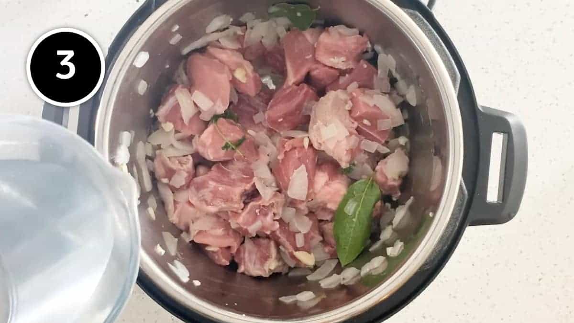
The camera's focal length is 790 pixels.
How far apart are the onion piece at (x=143, y=166) and the black pot handle at (x=507, y=167) in real space, point to point (centimetres)?

~24.2 cm

distance from camera to the green herb leaf at (x=355, y=219) (centimetres)?

~54.4 cm

depth from camera for pixel (x=24, y=135)
Measure in centimetres.

~44.6 cm

Checking: how far is the onion piece at (x=143, y=166) from my camera right now (centimetres)?

~54.1 cm

